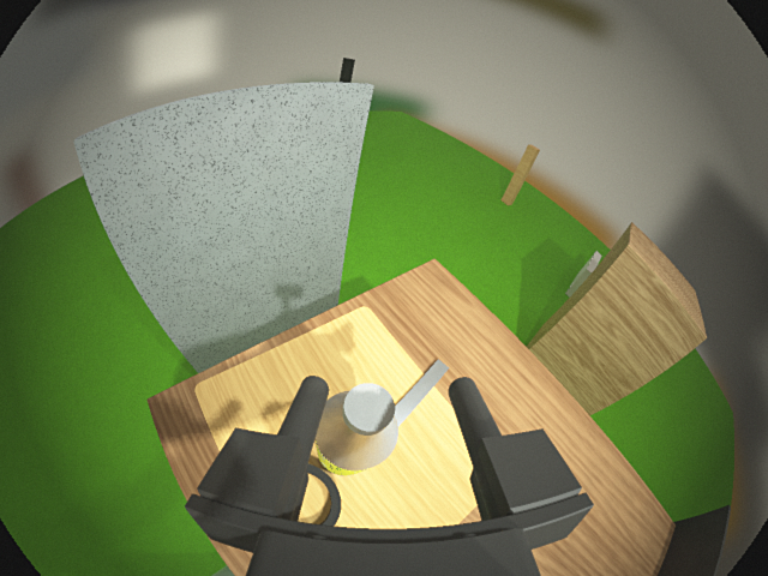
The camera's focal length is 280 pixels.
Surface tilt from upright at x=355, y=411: 90 degrees
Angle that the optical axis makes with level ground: 48 degrees
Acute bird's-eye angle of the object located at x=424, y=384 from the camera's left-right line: 48 degrees
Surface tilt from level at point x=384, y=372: 0 degrees
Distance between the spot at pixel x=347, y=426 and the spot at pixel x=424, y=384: 24.3 centimeters
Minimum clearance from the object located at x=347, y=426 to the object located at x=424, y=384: 1.5 centimeters
